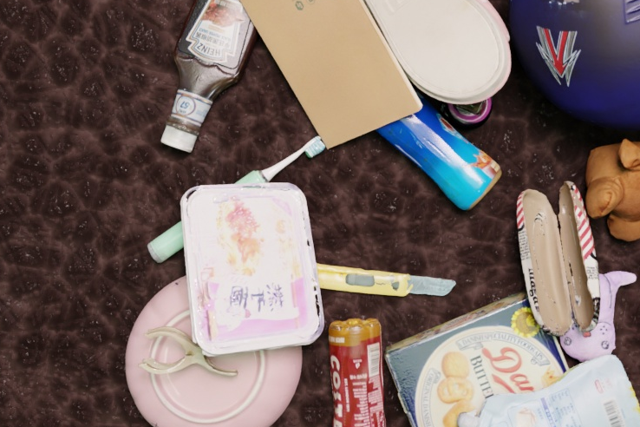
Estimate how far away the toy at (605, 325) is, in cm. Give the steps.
Opposite edges: (631, 273), (577, 360)
Real size ≈ 11.3 cm
Size in pixels = √((631 - 577)² + (360 - 273)²) = 102 px
Focal length ≈ 800 px
Distance = focal length · real size / size in pixels = 800 · 11.3 / 102 = 88.6 cm
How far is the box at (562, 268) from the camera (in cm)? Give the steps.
Opposite edges: (562, 184), (588, 333)
Real size ≈ 16.3 cm
Size in pixels = √((588 - 562)² + (333 - 184)²) = 151 px
Distance = focal length · real size / size in pixels = 800 · 16.3 / 151 = 86.4 cm
